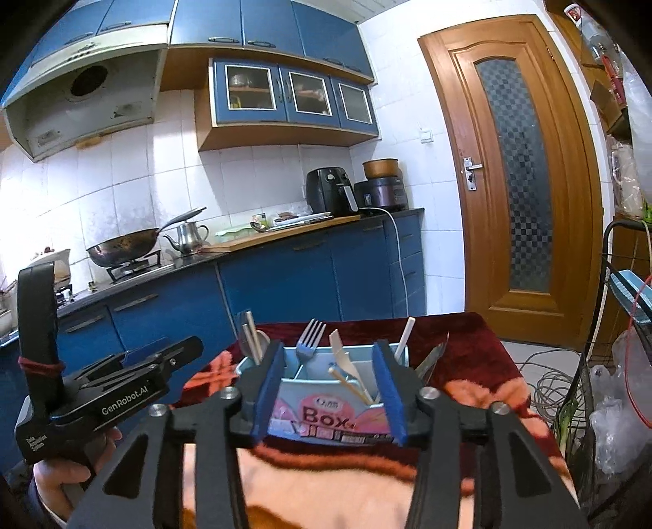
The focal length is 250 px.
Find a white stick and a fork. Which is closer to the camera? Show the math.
White stick: at (406, 333), depth ≈ 25.5 cm
Fork: at (308, 338), depth ≈ 29.7 cm
Comparison: 25.5 < 29.7
Answer: white stick
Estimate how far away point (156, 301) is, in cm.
61.1
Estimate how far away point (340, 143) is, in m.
1.550
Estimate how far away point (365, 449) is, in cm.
24.1
